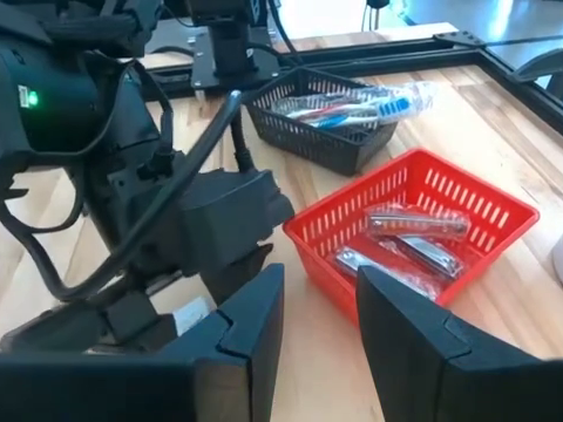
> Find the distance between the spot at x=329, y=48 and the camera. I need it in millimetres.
About 604 mm from the camera.
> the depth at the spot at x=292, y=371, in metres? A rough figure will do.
The spot at x=292, y=371 sits about 0.25 m away.
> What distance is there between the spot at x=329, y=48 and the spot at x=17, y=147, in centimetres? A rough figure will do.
Around 55 cm, point to point.
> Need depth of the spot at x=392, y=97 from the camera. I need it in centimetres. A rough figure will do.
Looks like 35 cm.
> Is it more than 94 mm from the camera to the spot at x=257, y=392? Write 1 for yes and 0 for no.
0
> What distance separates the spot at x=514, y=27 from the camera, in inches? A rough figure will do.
Roughly 112 in from the viewpoint.
